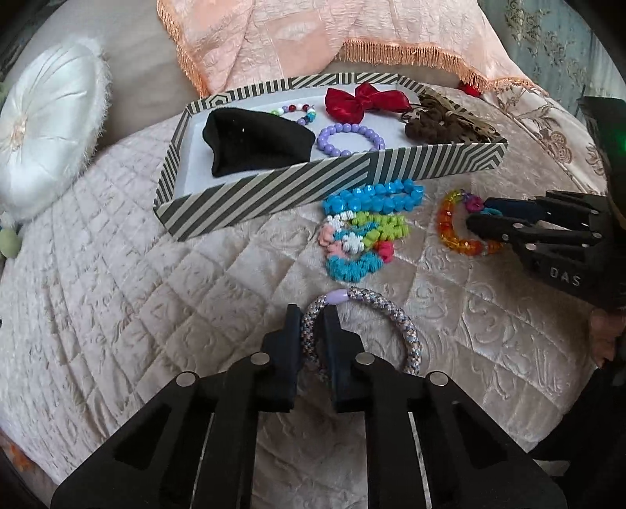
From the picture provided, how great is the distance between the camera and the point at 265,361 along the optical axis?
0.079 meters

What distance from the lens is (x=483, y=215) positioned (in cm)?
14.0

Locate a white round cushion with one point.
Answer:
(51, 121)

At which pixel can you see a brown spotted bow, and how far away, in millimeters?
[446, 123], 211 millimeters

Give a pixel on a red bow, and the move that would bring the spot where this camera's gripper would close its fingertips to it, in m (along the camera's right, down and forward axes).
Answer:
(363,100), offset (0.066, -0.226, 0.114)

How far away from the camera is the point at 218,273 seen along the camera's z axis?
142 mm

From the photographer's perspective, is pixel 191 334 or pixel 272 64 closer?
pixel 191 334

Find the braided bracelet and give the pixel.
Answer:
(407,336)

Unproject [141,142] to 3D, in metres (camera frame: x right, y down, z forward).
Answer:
(-0.273, -0.187, 0.291)

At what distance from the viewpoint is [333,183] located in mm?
159

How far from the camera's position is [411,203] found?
0.524 feet

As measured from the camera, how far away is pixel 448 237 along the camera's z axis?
14.3cm

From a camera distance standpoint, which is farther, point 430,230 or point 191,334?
point 430,230

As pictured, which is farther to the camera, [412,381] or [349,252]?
[349,252]

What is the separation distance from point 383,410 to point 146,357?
0.126 metres

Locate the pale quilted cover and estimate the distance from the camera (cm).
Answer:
(117, 297), 13.3 cm

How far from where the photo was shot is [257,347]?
0.112 meters

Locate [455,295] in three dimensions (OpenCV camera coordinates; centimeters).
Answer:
(8.5, 2.2, 12.2)

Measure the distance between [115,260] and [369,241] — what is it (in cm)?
19.9

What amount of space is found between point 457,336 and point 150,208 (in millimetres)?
259

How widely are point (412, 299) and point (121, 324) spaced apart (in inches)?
7.15

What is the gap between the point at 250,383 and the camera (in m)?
0.067

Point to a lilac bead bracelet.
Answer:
(349, 139)
